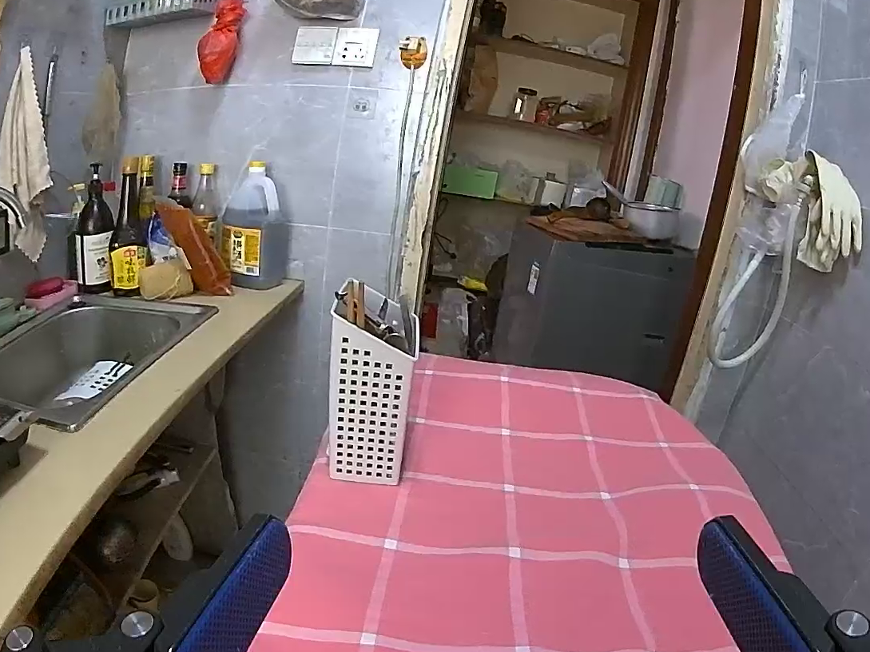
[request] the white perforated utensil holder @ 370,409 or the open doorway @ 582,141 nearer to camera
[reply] white perforated utensil holder
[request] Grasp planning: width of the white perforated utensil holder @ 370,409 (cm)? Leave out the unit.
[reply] 7
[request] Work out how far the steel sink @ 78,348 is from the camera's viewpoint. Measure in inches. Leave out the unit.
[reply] 27
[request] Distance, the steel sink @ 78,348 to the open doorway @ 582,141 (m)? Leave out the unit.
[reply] 2.17
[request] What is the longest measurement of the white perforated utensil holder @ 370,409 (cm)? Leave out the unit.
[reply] 19
